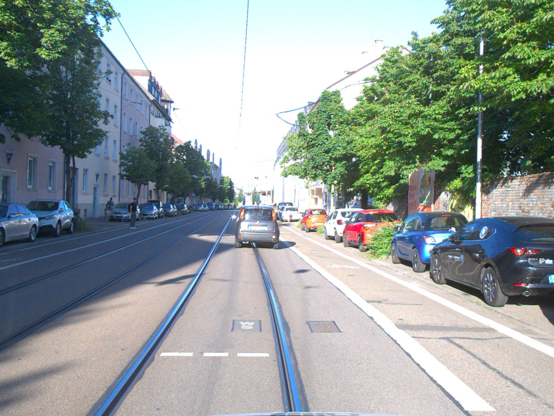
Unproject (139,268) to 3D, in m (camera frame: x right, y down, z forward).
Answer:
(-3.23, 1.34, 13.15)

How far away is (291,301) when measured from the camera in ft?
29.7

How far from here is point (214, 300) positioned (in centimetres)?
899

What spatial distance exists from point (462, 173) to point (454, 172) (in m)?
1.19

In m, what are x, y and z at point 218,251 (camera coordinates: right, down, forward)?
(-1.92, 1.35, 18.40)

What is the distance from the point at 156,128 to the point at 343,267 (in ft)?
170

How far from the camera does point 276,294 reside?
9.80 metres

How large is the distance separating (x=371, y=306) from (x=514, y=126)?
35.0ft

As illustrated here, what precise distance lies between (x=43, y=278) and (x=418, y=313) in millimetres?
7321

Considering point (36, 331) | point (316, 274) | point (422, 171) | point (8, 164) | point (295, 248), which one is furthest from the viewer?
point (8, 164)

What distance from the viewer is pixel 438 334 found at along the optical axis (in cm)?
695

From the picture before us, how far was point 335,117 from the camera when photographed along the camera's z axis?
31.9 m

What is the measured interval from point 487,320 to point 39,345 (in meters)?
5.91

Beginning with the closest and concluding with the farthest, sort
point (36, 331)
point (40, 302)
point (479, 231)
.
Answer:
1. point (36, 331)
2. point (40, 302)
3. point (479, 231)

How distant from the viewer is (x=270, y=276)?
1228 cm

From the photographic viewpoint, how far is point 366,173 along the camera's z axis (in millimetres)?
34880

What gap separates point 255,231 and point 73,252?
5.90 meters

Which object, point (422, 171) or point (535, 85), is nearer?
point (535, 85)

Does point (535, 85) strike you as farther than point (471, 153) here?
No

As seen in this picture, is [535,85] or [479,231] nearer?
[479,231]

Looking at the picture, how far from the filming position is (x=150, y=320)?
744cm

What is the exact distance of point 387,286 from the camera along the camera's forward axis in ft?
36.7

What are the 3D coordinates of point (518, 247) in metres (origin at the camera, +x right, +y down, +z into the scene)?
(3.88, 0.60, 8.93)
